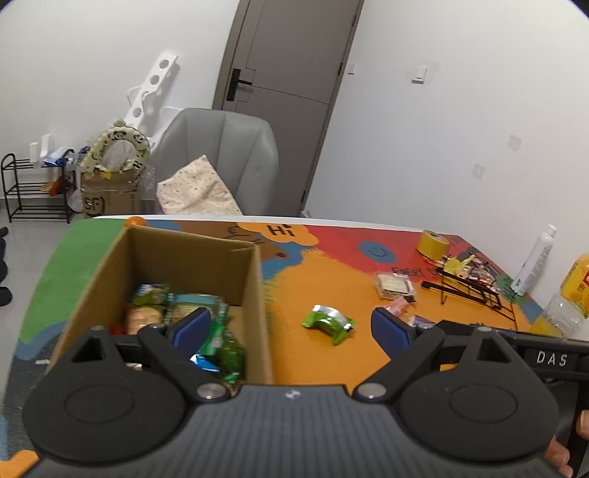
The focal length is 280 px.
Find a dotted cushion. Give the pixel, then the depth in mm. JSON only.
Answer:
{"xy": [197, 191], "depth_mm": 962}

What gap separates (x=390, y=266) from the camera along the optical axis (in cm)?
56.6

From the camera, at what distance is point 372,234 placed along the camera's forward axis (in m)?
0.68

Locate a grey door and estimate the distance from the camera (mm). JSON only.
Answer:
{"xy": [291, 92], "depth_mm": 1767}

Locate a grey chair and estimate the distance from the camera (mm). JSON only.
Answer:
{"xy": [221, 154], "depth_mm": 1034}

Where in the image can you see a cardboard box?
(254,294)

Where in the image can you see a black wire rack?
(468, 291)

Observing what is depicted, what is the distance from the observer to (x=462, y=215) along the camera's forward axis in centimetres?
96.1

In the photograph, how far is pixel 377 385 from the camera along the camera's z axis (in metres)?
0.06

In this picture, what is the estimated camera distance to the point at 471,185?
912mm

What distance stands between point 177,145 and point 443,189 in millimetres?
1106

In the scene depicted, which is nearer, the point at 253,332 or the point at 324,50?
the point at 253,332

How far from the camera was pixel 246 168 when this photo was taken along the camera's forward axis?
104.8 cm

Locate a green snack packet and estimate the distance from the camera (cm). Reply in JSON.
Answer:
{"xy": [328, 324], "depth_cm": 34.4}

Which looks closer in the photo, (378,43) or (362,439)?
(362,439)

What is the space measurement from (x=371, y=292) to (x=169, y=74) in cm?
179.8

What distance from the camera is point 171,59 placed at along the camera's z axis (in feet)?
4.33

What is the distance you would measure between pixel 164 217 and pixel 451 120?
117.8 cm

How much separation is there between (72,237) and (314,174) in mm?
1972

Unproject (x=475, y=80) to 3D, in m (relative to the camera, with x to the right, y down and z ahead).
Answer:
(0.781, -0.704, 0.810)

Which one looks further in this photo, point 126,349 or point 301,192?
point 301,192

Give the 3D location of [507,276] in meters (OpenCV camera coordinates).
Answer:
(0.738, 0.104, 0.721)

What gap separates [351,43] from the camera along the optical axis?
1.64 m
